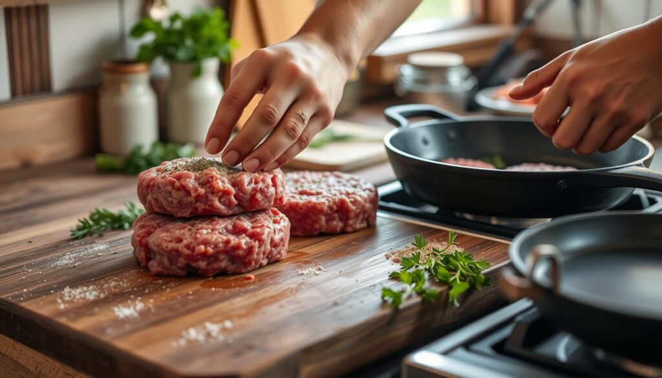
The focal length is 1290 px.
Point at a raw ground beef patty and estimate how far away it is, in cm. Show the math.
Pixel: (211, 242)
Edges: (134, 246), (288, 238)
Size in the image = √((288 − 134)² + (246 − 238)²) = 154 px
Real size ≈ 13.1 cm
Depth = focal length × real size / size in the image = 1290 × 13.1 / 154 = 109.7 cm
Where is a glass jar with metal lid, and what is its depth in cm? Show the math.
Pixel: (436, 80)
Edges: (397, 75), (473, 85)
Size in the image = √((473 − 397)² + (85 − 75)²) = 77 px
Real size ≈ 10.9 cm
Depth = focal length × real size / size in the image = 1290 × 10.9 / 77 = 182.6 cm
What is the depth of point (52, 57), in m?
1.51
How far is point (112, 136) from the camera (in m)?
1.54
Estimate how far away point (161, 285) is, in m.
1.07
